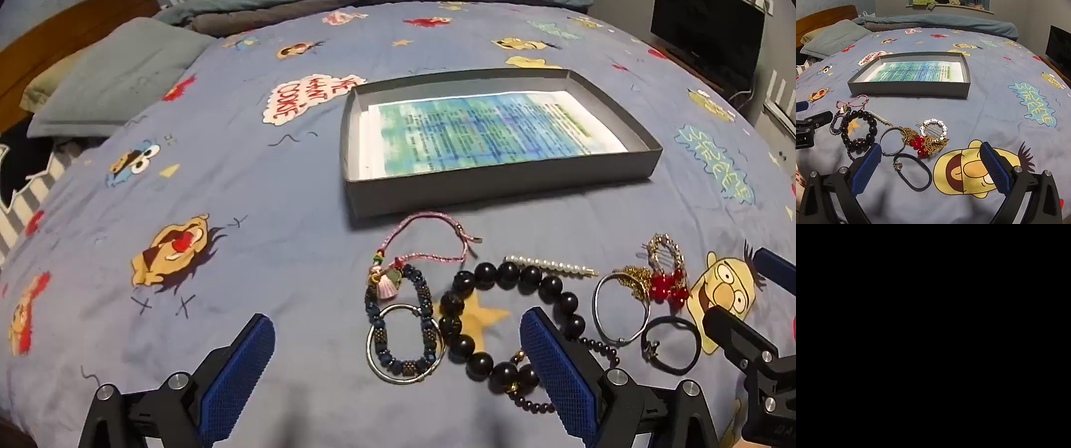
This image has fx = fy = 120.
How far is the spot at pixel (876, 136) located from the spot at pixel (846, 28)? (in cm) Roughly 125.0 centimetres
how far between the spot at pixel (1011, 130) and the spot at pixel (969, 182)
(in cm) Roughly 11.1 centimetres
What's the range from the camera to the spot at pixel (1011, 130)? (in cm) Roughly 17.7 centimetres
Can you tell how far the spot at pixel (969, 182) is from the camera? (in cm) Roughly 13.8 centimetres
